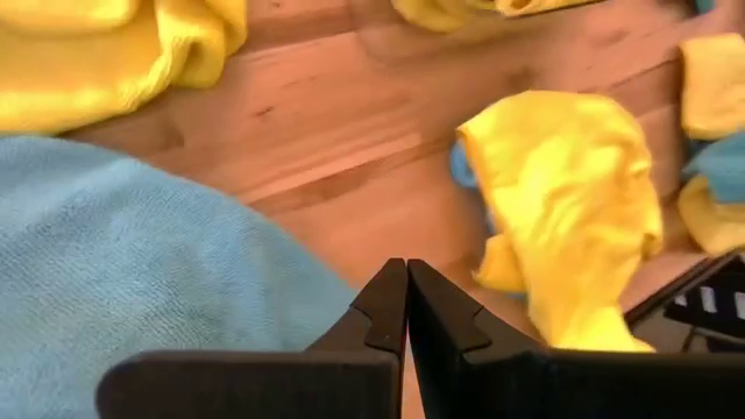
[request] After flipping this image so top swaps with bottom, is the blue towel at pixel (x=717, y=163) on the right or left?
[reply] right
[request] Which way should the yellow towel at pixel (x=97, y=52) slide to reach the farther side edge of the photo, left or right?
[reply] right
